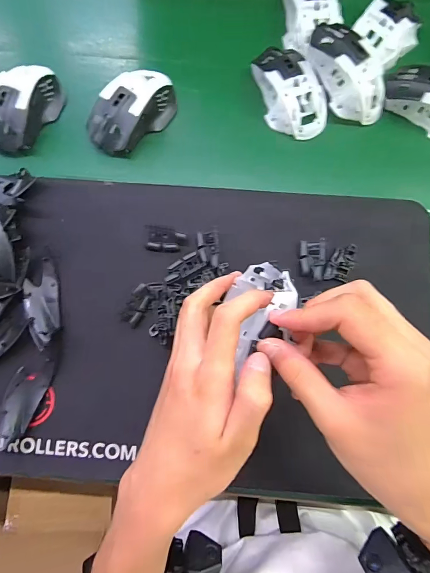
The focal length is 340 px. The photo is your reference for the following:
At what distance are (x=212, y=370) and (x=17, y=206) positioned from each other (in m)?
0.283

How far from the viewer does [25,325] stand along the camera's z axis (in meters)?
0.335

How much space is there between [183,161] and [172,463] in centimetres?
32.8

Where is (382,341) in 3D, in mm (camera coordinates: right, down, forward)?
(88, 29, 179)

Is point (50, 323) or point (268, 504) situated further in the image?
point (268, 504)

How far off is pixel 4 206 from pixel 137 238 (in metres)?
0.137

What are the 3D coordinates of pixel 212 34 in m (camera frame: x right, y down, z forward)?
(-0.004, -0.485, 0.651)

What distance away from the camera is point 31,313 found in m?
0.342

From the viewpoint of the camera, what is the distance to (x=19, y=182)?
360 mm

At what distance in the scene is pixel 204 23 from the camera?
25.03 inches

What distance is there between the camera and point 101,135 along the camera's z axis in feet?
1.231

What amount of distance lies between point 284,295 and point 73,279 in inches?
9.40

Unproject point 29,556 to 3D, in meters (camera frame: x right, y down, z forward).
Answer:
(-0.312, 0.455, 0.571)

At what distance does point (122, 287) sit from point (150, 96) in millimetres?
211

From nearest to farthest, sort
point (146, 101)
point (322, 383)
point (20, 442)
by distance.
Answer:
point (322, 383), point (20, 442), point (146, 101)

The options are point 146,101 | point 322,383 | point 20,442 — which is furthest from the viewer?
point 146,101

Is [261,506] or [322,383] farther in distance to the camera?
[261,506]

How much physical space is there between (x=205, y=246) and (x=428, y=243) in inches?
9.30

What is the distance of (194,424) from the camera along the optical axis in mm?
212

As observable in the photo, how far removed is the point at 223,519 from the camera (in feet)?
1.290

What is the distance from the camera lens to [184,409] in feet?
0.711

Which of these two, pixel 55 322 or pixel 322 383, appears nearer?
pixel 322 383

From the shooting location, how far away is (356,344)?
18.7 centimetres
